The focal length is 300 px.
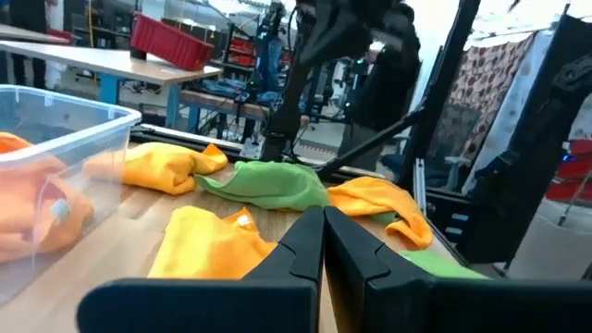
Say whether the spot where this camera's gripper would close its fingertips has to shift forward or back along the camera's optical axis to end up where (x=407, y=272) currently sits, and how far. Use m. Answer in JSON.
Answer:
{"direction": "back", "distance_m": 0.048}

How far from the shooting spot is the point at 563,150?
2029 millimetres

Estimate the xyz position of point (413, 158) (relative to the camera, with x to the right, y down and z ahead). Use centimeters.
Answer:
(30.1, -2.8, 77.8)

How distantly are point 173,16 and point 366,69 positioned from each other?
2.995m

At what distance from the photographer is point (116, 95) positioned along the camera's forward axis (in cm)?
156.6

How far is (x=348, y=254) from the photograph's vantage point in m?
0.071

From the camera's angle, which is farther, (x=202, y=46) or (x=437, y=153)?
(x=437, y=153)

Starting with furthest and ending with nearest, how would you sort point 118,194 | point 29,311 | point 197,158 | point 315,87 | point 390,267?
1. point 315,87
2. point 197,158
3. point 118,194
4. point 29,311
5. point 390,267

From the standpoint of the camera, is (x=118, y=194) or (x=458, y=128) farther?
(x=458, y=128)

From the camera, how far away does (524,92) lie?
2.388 metres

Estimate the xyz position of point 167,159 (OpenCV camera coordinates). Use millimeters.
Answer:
(-238, -18, 546)

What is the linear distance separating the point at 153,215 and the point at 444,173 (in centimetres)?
276.7

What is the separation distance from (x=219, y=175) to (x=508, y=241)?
260.4 centimetres

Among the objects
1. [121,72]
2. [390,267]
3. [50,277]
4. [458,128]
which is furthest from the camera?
[458,128]

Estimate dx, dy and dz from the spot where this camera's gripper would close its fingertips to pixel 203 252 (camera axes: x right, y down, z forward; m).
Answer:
(-0.119, 0.078, 0.237)

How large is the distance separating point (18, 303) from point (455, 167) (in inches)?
109.97

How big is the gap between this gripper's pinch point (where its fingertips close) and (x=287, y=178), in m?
0.475

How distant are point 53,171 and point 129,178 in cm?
24.3

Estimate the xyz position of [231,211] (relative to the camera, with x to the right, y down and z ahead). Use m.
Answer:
(-0.116, 0.074, 0.526)

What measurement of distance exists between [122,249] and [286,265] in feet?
1.267

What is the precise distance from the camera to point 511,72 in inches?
105.40

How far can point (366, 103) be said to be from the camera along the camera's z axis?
1919mm

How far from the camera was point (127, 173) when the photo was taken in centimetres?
51.6

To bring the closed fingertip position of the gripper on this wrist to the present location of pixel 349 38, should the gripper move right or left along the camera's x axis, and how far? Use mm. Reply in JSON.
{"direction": "right", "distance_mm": 52}

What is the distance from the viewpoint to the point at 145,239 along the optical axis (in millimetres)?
402

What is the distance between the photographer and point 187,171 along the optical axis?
568mm
